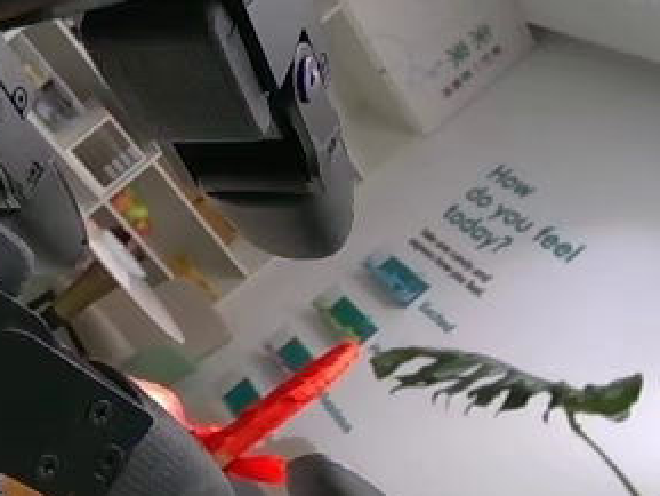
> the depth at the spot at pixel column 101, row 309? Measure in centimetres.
About 342.8cm.
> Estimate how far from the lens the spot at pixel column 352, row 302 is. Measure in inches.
About 152.9in from the camera.
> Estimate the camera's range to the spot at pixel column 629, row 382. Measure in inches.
Its depth is about 85.3in.
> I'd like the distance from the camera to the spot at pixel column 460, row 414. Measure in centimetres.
It's 325.9cm away.
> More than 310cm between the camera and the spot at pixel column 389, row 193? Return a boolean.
True
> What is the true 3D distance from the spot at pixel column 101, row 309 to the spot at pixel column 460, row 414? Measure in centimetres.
Just about 137.0cm.
